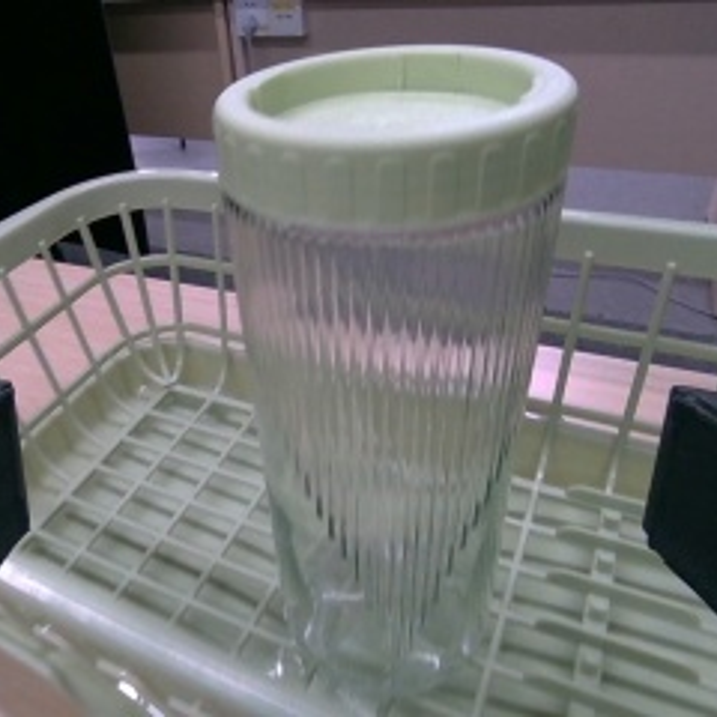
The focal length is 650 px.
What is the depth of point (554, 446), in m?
0.33
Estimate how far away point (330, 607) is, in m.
0.20
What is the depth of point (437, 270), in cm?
13.1
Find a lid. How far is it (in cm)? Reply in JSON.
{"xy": [404, 135], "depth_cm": 11.7}
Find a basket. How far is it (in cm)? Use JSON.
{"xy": [123, 530], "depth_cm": 31.2}
